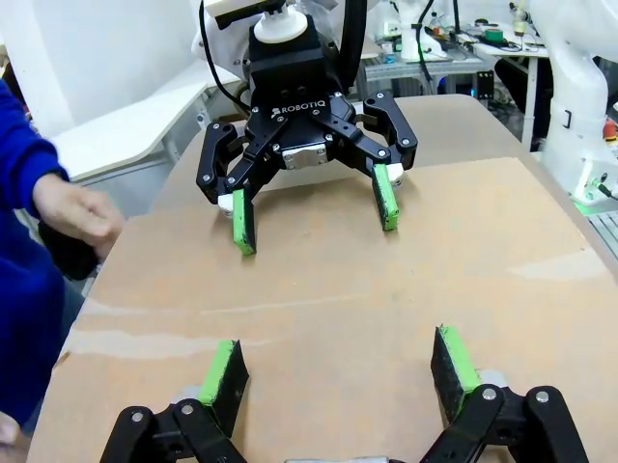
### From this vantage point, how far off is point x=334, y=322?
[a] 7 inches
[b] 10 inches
a

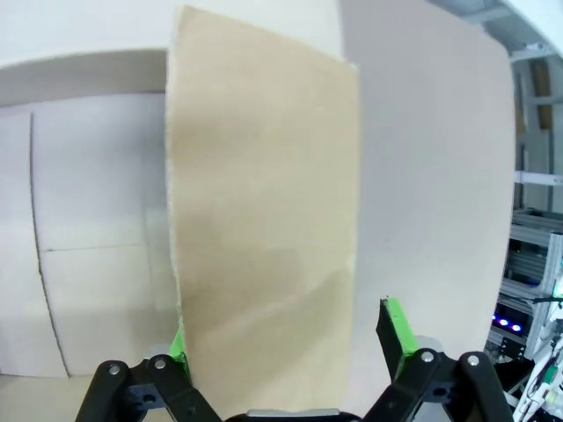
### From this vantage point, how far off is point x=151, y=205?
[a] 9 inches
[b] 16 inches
a

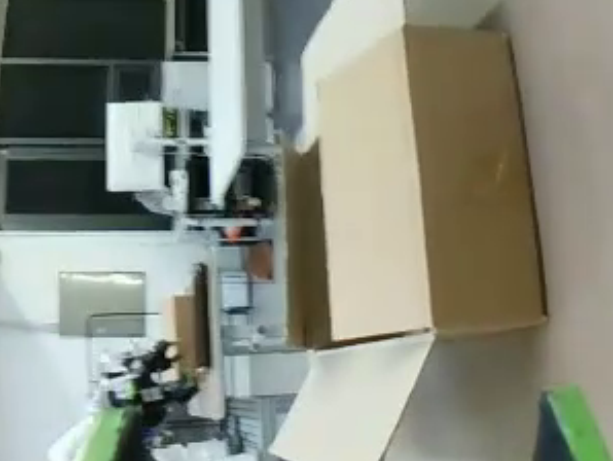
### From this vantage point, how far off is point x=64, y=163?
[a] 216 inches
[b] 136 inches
a

